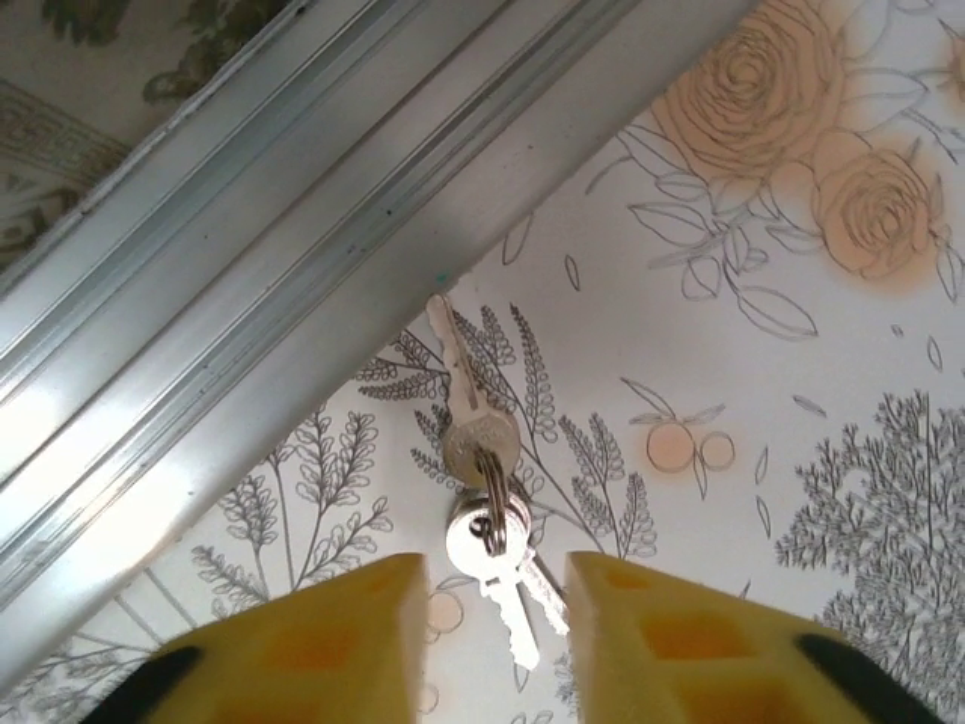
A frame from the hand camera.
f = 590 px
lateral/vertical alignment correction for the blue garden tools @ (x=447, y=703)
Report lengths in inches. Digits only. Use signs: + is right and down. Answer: no blue garden tools in this image
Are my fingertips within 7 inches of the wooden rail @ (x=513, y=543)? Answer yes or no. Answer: not in frame
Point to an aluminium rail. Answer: (x=226, y=300)
